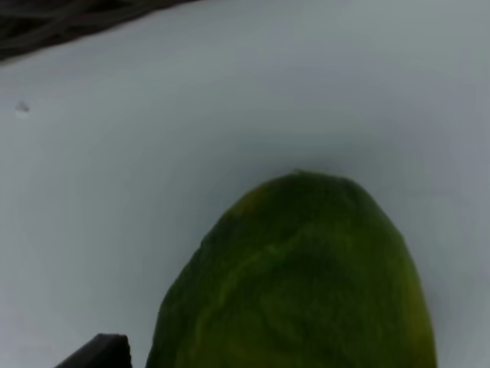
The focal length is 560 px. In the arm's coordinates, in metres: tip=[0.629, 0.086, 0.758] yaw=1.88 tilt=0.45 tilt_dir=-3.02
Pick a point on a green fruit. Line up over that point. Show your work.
Green fruit: at (294, 310)
Going straight down, the gripper lands at: (314, 348)
Offset right in the image ≈ -0.006 m
Offset up in the image ≈ 0.013 m
Image right, in the arm's axes = (cos(yaw), sin(yaw)) = (cos(1.88), sin(1.88)) = (-0.304, 0.953)
Image up, in the arm's axes = (-sin(yaw), cos(yaw)) = (-0.953, -0.304)
Move = offset right * image right + offset up * image up = -0.006 * (-0.304, 0.953) + 0.013 * (-0.953, -0.304) = (-0.011, -0.010) m
New position = tip + move = (0.629, 0.086) + (-0.011, -0.010) = (0.618, 0.076) m
Distance to move = sqrt((-0.011)^2 + (-0.010)^2) = 0.015 m
Lined up before moving (within 0.02 m)? 0.015 < 0.02, so yes
